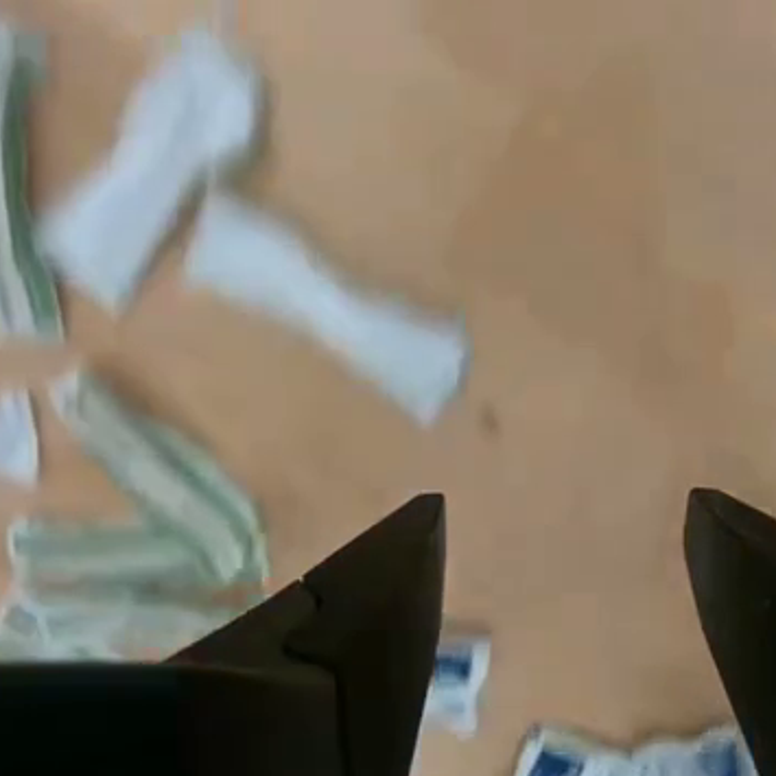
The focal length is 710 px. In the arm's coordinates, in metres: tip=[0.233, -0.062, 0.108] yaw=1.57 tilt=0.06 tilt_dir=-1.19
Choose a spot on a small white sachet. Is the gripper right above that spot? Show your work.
Small white sachet: pixel (252, 263)
Where the gripper would land: (548, 320)
Gap right in the picture ~ -0.088 m
Gap up in the picture ~ 0.016 m
Picture right, in the arm's axes = (cos(yaw), sin(yaw)) = (cos(1.57), sin(1.57)) = (0.001, 1.000)
Picture up, in the arm's axes = (-sin(yaw), cos(yaw)) = (-1.000, 0.001)
Move = gap right * picture right + gap up * picture up = -0.088 * (0.001, 1.000) + 0.016 * (-1.000, 0.001) = (-0.016, -0.088) m
New position = tip + move = (0.233, -0.062) + (-0.016, -0.088) = (0.217, -0.150) m
Distance to move = sqrt((-0.016)**2 + (-0.088)**2) = 0.089 m
Lined up (within 0.02 m)? 0.089 >= 0.02, so no
